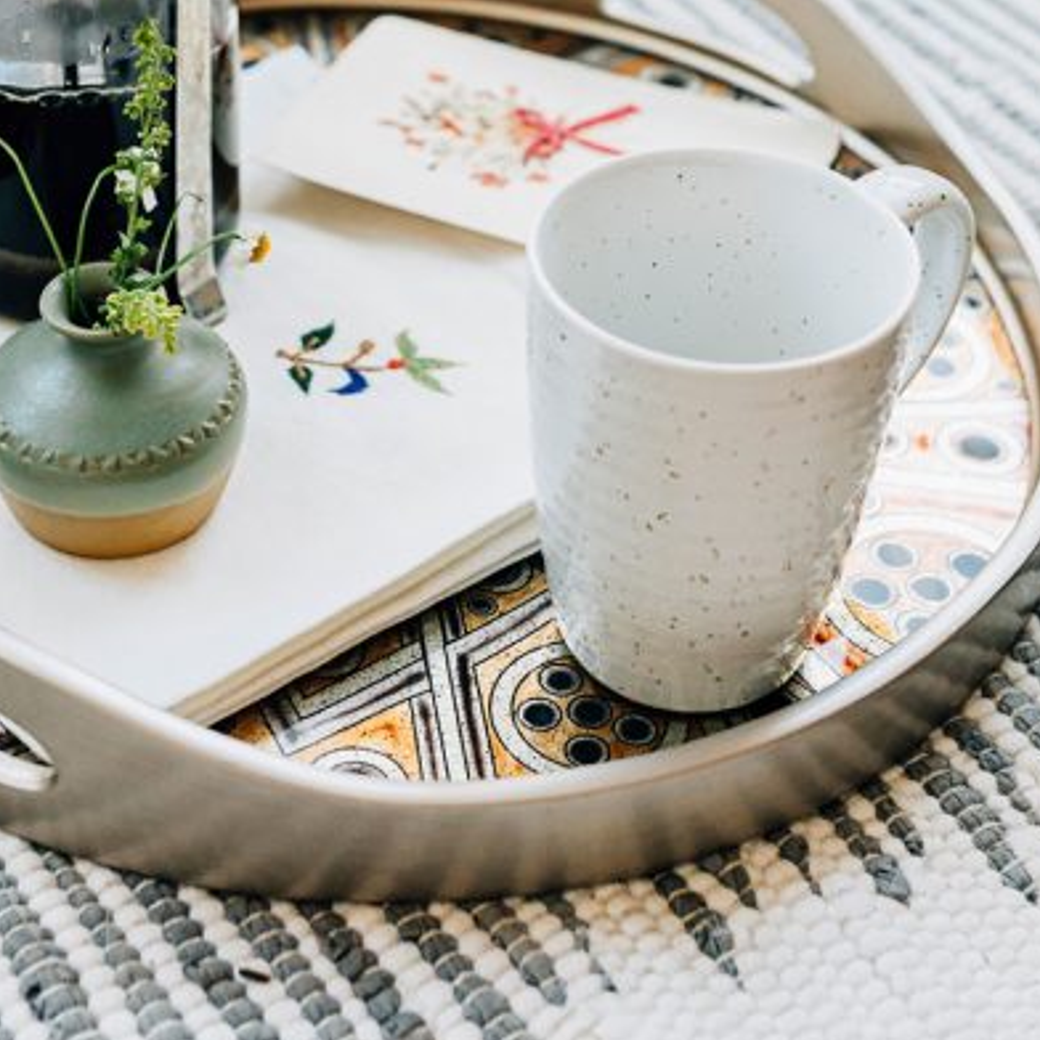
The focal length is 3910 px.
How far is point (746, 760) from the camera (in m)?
0.968
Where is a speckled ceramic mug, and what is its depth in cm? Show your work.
Location: (720, 401)
Edges: (632, 696), (794, 163)
Apparent span = sqrt((794 - 632)^2 + (696 - 163)^2) = 557 px
Physical span ≈ 13.8 cm
Distance from the camera = focal length * physical span / apparent span = 3910 * 13.8 / 557 = 96.9 cm
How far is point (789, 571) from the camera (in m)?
0.959
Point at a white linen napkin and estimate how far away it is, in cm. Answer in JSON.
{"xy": [293, 494], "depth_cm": 104.0}
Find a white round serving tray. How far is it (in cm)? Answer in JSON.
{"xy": [340, 807], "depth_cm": 94.9}
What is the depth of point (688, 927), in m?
0.965
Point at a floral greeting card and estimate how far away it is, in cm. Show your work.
Location: (500, 128)
Edges: (277, 123), (831, 128)
Apparent span = sqrt((831 - 277)^2 + (128 - 123)^2) = 554 px
Physical span ≈ 16.9 cm
Distance from the camera = focal length * physical span / apparent span = 3910 * 16.9 / 554 = 119.3 cm
